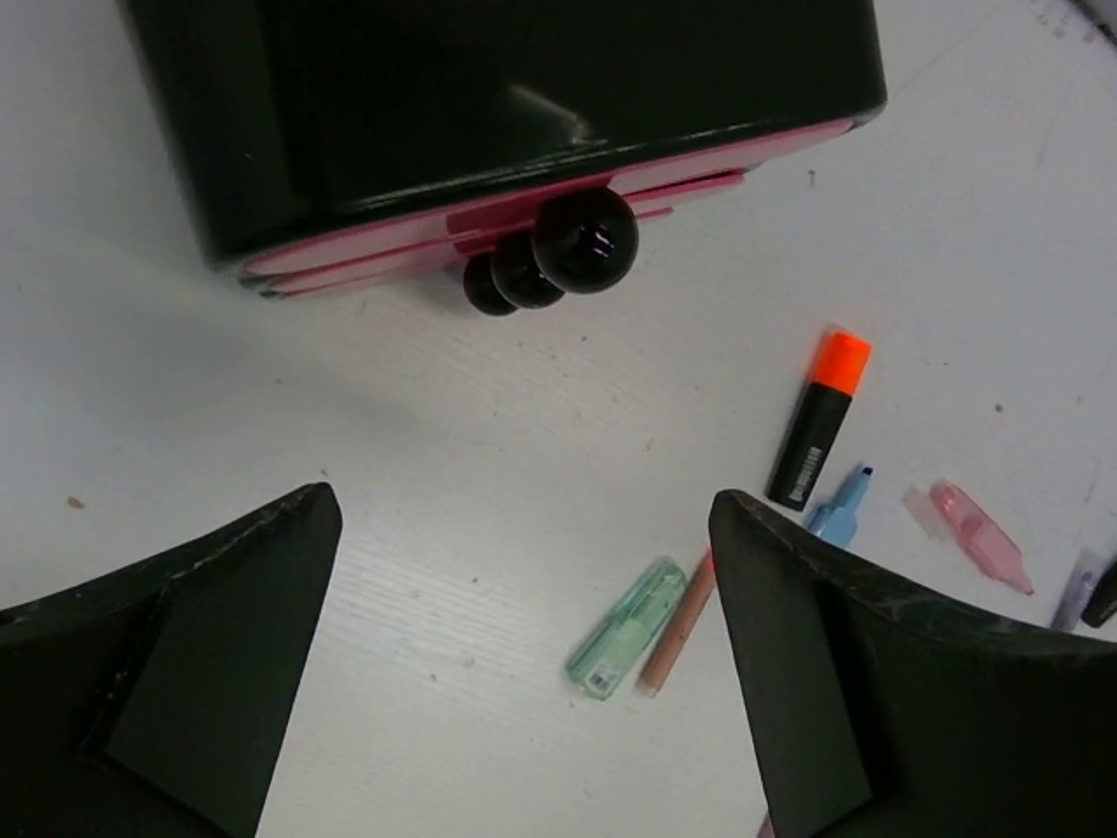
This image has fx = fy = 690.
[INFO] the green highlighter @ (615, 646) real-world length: 8 cm.
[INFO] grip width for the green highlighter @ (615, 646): 3 cm.
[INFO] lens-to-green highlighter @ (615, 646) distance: 37 cm.
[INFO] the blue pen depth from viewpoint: 41 cm.
